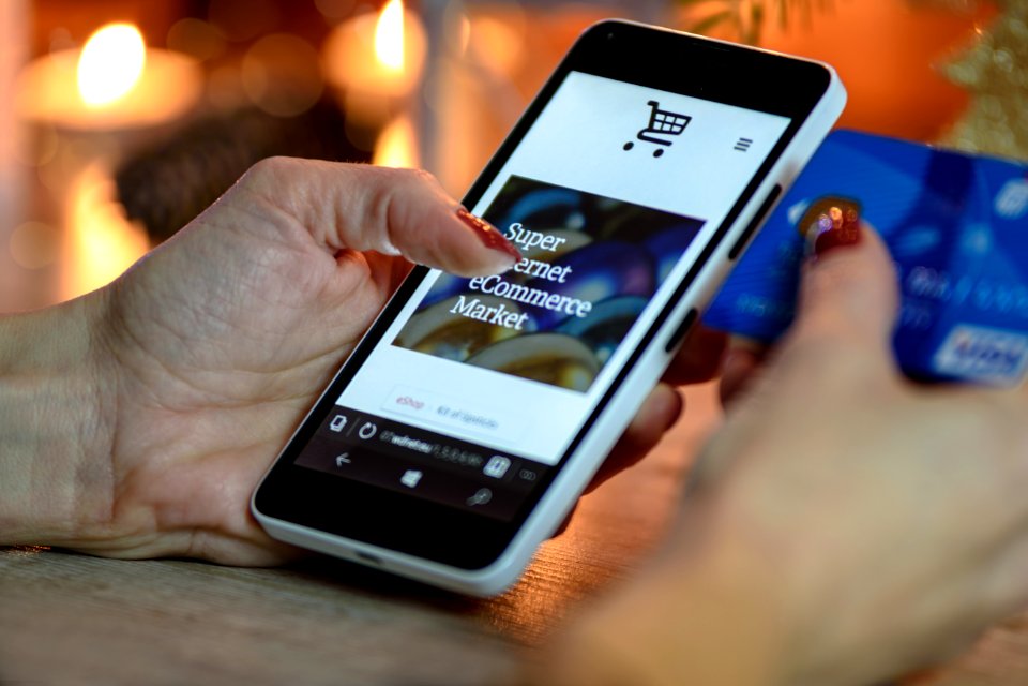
Measured along its longest side, the white smartphone is about 14 centimeters.
